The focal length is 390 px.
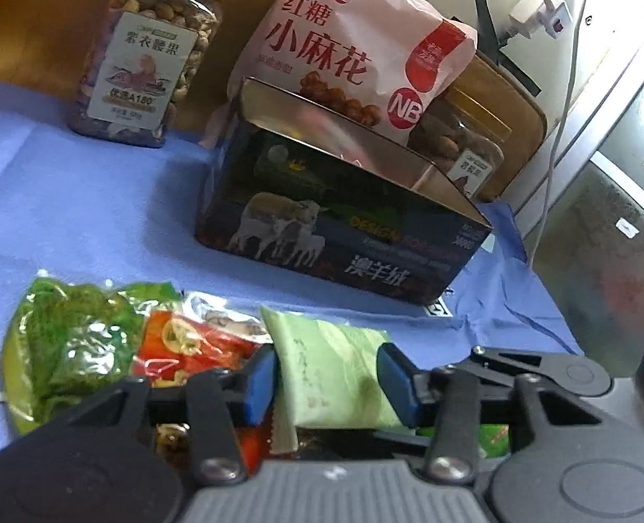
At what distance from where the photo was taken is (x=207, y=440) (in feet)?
0.218

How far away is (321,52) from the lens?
0.310 meters

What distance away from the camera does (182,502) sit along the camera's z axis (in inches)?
2.00

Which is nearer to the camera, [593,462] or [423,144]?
[593,462]

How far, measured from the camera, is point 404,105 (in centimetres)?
35.9

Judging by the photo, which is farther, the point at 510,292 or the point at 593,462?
the point at 510,292

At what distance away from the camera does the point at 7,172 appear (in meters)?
0.171

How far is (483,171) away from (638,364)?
0.399 meters

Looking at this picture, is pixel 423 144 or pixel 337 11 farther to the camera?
pixel 423 144

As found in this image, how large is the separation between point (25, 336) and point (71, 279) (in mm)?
43

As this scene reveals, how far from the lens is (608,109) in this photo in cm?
50.2

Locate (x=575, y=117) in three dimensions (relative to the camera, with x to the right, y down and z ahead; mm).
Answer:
(451, -259, 554)

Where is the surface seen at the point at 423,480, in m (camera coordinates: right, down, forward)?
(0.017, 0.038, 0.058)

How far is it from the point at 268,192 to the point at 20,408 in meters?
0.170

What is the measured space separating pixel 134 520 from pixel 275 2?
0.369m

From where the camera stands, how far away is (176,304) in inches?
6.96

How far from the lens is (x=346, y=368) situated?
14.7cm
